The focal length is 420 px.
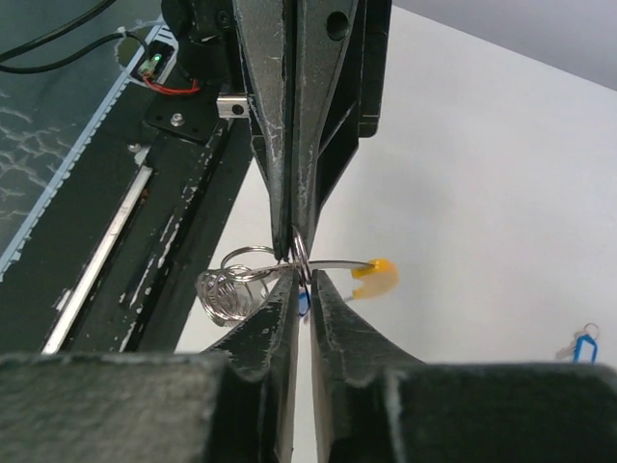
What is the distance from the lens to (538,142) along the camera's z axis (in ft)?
1.80

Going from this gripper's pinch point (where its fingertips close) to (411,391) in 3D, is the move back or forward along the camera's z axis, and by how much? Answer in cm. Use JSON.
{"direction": "back", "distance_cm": 11.7}

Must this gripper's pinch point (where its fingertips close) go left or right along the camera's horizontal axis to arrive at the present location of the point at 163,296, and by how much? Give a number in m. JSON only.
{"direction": "left", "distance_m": 0.131}

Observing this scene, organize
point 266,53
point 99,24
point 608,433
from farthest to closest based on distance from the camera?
point 99,24 → point 266,53 → point 608,433

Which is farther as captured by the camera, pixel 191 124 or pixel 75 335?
pixel 191 124

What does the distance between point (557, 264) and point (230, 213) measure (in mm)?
375

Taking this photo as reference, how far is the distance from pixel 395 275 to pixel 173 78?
32.5cm

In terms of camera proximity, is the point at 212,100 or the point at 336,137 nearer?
the point at 336,137

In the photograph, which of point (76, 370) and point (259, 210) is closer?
point (76, 370)

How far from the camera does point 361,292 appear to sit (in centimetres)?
40.7

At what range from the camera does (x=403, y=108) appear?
52.5cm

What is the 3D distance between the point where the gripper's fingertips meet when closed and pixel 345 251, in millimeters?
282

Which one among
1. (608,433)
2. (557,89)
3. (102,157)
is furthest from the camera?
(557,89)

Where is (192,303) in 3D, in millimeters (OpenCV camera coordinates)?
(-107, 66, 382)

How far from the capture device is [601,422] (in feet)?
0.10

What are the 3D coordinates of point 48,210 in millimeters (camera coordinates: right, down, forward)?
(-240, -19, 380)

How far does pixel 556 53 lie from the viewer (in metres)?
0.67

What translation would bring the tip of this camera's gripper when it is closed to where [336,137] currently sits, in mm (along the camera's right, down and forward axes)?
(14, -59, 33)

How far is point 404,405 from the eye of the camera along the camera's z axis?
3.1 centimetres

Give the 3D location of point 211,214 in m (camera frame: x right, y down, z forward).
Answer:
(-0.098, -0.017, 0.421)

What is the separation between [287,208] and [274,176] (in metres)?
0.01

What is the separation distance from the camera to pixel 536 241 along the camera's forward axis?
18.99 inches

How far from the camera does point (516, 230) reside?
48.3 centimetres

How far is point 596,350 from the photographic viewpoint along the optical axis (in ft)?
1.43

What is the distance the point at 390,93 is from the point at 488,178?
0.535 feet

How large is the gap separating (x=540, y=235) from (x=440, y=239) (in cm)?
13.2
